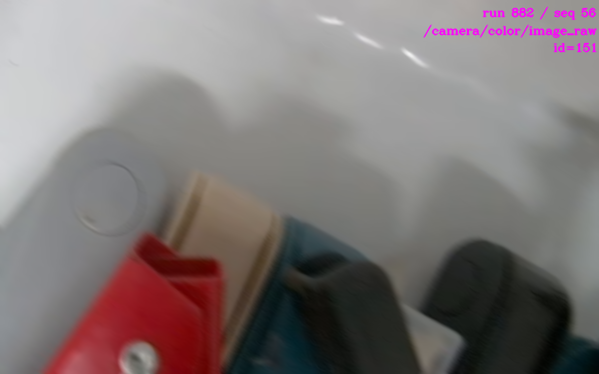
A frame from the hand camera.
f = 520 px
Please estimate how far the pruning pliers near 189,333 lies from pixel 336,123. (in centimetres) Around 7.8cm
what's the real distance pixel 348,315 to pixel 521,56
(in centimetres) Around 7.7cm
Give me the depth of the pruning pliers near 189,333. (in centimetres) Around 9.7cm
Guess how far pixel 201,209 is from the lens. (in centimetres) Around 12.0cm
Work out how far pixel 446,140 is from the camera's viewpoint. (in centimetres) Around 16.2cm
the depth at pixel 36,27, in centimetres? Around 12.7cm
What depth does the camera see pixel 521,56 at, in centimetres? Around 14.1cm
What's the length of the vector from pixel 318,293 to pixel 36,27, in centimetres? Around 9.3cm
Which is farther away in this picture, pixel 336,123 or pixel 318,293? Pixel 336,123
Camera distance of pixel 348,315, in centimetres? Around 10.8cm
